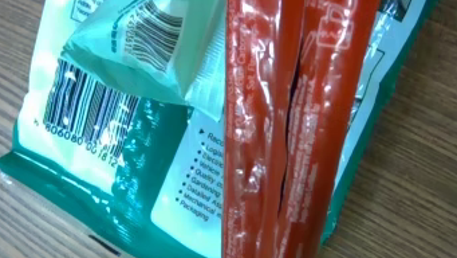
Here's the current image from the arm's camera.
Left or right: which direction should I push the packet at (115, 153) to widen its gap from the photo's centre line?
left
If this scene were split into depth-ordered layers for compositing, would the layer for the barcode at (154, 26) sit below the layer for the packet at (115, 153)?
no
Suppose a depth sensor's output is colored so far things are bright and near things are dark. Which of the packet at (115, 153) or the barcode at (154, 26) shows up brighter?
the packet
